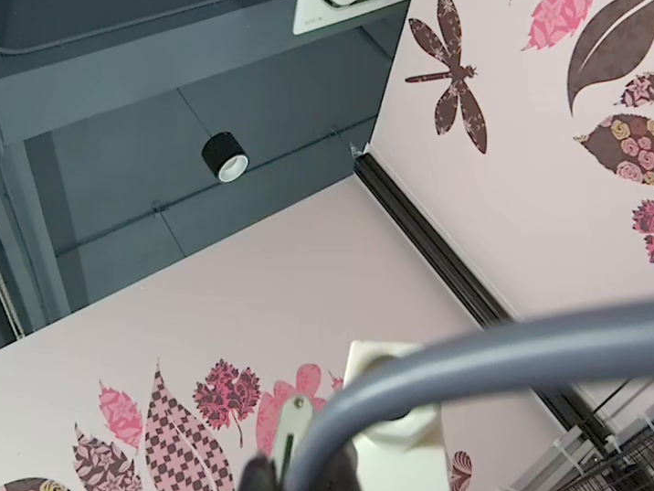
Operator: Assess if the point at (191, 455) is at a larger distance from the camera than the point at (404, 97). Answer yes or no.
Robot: No
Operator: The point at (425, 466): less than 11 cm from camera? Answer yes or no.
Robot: No
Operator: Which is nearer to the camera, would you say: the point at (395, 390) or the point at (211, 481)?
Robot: The point at (395, 390)
